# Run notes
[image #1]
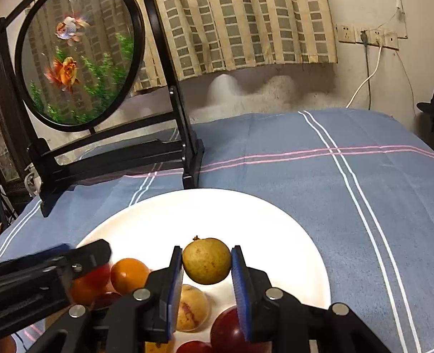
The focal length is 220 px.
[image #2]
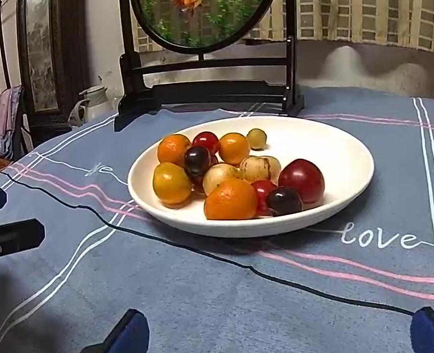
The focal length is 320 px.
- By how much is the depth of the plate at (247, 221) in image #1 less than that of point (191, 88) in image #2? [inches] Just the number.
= 15.4
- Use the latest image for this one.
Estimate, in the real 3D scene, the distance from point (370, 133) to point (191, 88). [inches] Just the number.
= 13.7
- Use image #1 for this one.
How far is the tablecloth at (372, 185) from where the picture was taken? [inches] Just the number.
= 8.8
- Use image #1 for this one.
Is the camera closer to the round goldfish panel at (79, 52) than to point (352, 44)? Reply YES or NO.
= YES
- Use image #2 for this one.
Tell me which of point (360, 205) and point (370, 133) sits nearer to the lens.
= point (360, 205)
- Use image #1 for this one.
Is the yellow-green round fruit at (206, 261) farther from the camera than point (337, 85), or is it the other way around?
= point (337, 85)
